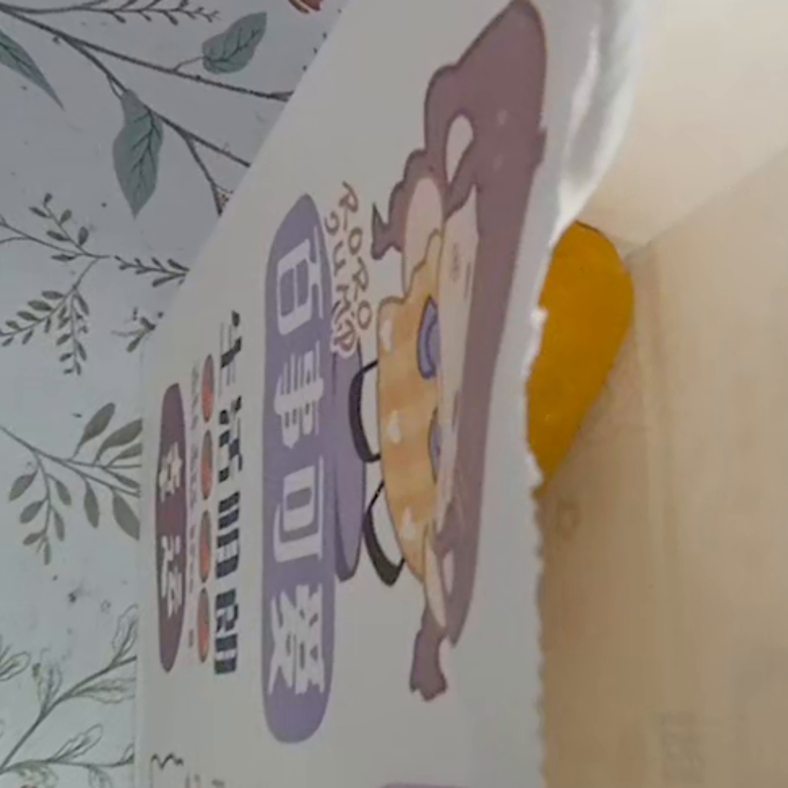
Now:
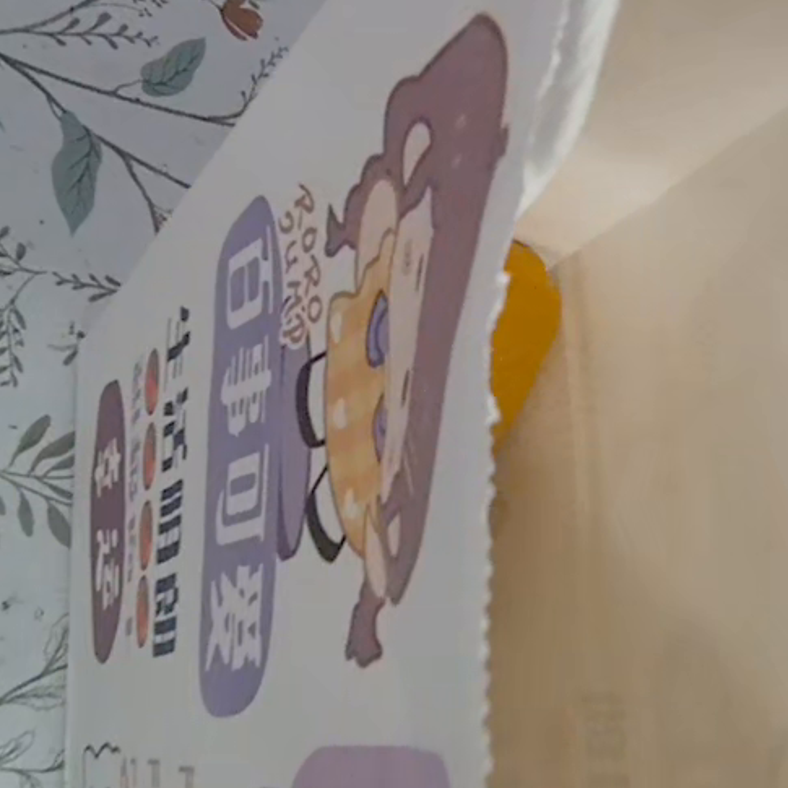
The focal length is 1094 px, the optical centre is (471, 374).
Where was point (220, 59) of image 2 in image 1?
[281, 33]
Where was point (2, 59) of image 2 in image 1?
[62, 37]
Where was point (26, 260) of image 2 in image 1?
[89, 244]
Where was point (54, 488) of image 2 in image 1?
[119, 477]
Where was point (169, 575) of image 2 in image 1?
[229, 591]
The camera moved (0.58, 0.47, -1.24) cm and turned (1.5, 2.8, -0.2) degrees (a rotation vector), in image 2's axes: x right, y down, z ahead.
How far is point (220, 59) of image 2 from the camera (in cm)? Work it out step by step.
Same point in image 1: (281, 33)
Lens distortion: small, but non-square pixels can throw off triangulation
Depth ≈ 40.1 cm
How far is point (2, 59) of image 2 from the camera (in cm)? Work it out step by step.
Same point in image 1: (62, 37)
Lens distortion: small, but non-square pixels can throw off triangulation
Depth ≈ 36.4 cm
